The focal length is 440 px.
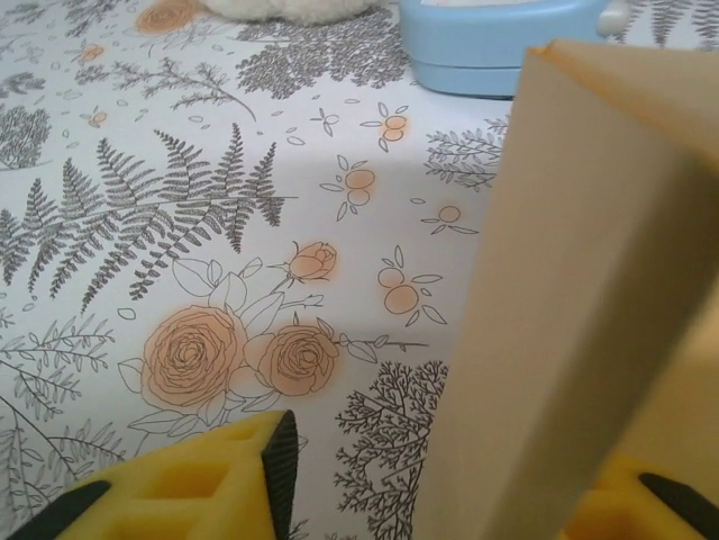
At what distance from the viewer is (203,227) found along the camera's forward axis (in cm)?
19.1

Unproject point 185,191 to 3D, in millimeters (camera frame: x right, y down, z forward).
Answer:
(-83, -37, 203)

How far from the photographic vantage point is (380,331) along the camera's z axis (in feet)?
0.516

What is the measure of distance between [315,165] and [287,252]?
0.047 metres

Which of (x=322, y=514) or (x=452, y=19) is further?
(x=452, y=19)

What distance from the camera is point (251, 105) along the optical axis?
22.7cm

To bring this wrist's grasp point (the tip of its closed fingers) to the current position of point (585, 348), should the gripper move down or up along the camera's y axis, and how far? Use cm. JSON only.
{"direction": "up", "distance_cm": 2.6}

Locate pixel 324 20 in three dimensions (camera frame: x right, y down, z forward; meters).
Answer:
(-0.022, -0.142, 0.247)

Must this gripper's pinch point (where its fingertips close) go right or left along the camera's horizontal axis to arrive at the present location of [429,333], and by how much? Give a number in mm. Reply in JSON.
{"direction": "right", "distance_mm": 22}

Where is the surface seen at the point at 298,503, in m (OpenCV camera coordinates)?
(-0.020, 0.071, 0.133)

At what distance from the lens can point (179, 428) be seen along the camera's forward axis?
14.9cm

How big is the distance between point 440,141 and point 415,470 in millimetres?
137

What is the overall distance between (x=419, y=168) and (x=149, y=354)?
133mm

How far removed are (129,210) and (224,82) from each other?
0.090 metres

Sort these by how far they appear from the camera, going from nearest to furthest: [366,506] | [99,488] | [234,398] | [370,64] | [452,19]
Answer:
[99,488] < [366,506] < [234,398] < [452,19] < [370,64]

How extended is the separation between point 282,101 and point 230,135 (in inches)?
1.27

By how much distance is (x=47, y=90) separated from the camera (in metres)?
0.258

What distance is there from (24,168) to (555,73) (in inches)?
10.36

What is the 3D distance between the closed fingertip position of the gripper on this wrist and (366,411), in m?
0.052

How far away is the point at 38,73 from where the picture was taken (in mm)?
268

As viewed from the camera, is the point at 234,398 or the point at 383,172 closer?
the point at 234,398

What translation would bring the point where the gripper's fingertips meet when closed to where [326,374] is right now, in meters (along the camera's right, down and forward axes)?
(-0.015, 0.002, 0.059)

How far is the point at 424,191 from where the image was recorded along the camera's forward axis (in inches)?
7.30

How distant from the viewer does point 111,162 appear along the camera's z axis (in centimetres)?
22.0

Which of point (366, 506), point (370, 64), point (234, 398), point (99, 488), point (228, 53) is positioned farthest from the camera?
point (228, 53)

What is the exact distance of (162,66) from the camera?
0.254 m

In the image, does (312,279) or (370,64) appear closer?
(312,279)
